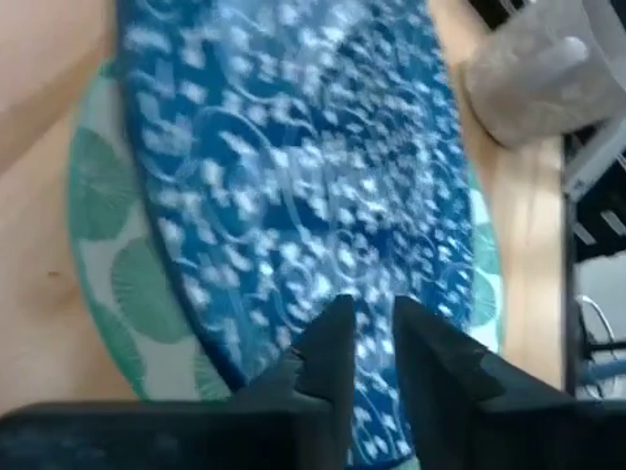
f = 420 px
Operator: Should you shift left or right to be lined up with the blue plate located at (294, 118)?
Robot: Left
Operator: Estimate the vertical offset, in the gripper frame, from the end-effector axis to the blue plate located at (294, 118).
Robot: Up 44mm
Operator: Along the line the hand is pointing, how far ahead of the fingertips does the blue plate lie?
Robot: 70mm
